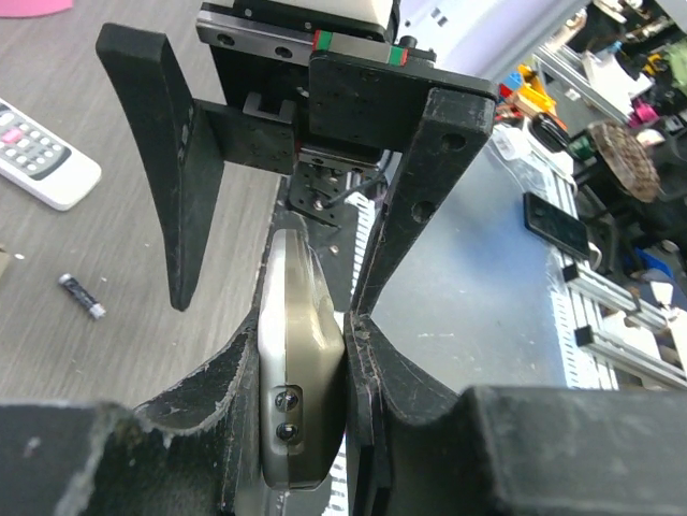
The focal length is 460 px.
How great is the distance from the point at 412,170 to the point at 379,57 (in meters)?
0.038

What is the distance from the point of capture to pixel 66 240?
36.8cm

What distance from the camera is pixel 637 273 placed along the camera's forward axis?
2.835m

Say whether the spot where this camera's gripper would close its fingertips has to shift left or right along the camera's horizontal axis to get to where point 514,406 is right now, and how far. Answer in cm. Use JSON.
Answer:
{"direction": "right", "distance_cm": 2.4}

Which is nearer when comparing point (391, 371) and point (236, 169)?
point (391, 371)

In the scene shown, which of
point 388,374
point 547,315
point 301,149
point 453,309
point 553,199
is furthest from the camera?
point 553,199

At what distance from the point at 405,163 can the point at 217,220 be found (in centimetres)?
33.3

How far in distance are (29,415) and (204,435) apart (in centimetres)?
1.8

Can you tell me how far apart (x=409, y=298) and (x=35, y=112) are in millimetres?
429

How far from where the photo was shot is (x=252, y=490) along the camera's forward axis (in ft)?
0.287

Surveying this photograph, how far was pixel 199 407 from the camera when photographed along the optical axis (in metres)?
0.071

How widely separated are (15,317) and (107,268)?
0.250 ft

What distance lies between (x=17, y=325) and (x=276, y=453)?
0.309 m

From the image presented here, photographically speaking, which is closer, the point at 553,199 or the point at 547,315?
the point at 547,315

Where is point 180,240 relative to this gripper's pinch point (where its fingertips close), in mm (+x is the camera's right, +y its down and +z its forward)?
(-57, -26, 40)

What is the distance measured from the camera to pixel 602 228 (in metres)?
2.938

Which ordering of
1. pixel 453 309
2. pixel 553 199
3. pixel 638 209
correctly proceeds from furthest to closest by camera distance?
1. pixel 638 209
2. pixel 553 199
3. pixel 453 309

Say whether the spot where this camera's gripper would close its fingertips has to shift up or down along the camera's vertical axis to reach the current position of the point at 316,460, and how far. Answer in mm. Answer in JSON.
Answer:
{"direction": "down", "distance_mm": 29}

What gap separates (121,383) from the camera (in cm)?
34.5

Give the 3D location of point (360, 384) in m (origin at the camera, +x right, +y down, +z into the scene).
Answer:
(0.003, 0.024, 0.090)

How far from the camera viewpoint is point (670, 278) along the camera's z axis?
9.646 feet

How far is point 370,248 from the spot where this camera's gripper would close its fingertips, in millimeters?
50

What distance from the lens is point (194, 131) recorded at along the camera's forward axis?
17.8 centimetres

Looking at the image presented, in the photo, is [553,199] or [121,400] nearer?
[121,400]

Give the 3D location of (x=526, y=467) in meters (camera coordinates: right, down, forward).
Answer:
(0.013, 0.015, 0.033)

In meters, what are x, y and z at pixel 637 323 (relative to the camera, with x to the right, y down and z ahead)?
(0.516, 0.115, 0.836)

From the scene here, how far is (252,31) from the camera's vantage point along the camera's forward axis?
0.150 m
